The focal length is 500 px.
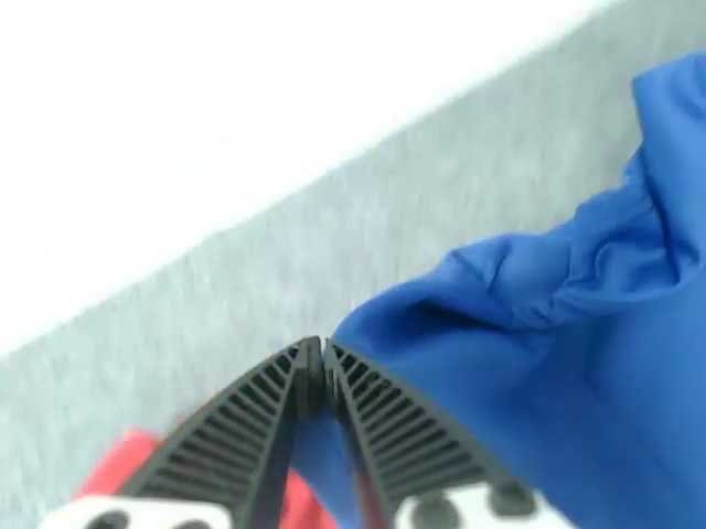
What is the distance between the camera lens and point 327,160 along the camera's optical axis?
473 millimetres

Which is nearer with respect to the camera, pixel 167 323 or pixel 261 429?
pixel 261 429

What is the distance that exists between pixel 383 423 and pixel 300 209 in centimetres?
38.2

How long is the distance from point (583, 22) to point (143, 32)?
0.374 meters

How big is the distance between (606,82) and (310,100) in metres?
0.245

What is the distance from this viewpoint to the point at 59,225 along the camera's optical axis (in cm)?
44.0

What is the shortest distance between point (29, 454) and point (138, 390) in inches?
4.62

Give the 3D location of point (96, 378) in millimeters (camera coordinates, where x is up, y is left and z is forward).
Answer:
(-103, 231, 453)

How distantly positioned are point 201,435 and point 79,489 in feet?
1.274

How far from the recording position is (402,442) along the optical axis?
9.2 cm

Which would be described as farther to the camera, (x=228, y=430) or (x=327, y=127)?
(x=327, y=127)

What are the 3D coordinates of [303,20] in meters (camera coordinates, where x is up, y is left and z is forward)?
(0.190, 0.037, 0.386)

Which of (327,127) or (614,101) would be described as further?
(327,127)

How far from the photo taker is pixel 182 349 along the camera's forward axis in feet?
1.419

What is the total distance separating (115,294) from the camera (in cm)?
50.3

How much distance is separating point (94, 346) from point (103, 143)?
0.639 ft

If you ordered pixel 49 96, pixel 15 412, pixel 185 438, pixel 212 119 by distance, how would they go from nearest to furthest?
pixel 185 438, pixel 49 96, pixel 212 119, pixel 15 412

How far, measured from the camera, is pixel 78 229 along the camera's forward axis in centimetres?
44.8

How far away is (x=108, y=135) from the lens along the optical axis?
0.397 m

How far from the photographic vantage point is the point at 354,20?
1.309ft

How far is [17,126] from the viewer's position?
37.0 centimetres

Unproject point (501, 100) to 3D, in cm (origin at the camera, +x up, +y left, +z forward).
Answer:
(14.6, -13.2, 44.2)

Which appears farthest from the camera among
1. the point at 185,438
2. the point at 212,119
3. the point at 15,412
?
the point at 15,412
